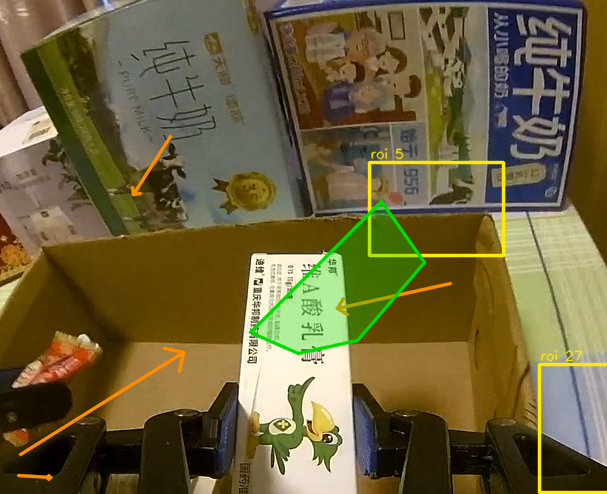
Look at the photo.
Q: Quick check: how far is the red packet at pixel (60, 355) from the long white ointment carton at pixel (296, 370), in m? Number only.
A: 0.139
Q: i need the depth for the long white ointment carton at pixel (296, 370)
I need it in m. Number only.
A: 0.134
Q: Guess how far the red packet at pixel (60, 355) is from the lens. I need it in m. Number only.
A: 0.197
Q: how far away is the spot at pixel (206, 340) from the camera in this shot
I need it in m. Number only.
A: 0.369
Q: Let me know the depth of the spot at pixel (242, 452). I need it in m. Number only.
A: 0.114
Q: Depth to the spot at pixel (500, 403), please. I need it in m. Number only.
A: 0.192
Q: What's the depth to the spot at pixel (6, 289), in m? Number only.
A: 0.500
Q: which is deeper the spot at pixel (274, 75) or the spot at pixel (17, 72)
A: spot at pixel (17, 72)
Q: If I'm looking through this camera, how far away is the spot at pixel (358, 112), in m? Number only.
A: 0.390
